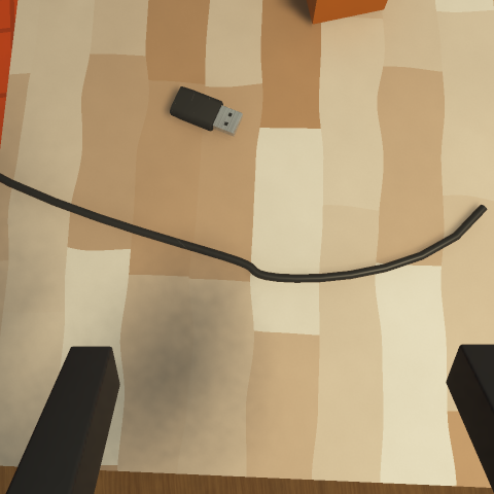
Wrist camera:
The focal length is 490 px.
(1) How far is it from the fingertips to the plug in millimetres? Number only.
Solution: 179
(2) lateral delta fingertips to the surface at column 317, row 447
(in millimetres)
Solution: right: 26
(3) Along the approach direction, how far is the surface at column 317, row 447 past the fingertips in millimetres? Number only.
Solution: 64
(4) How far forward until the jaws are level with the surface at column 242, row 186 in millimetres? Number only.
Solution: 155
(5) Sideways adjustment for the surface at column 242, row 186 in millimetres?
Solution: left: 8
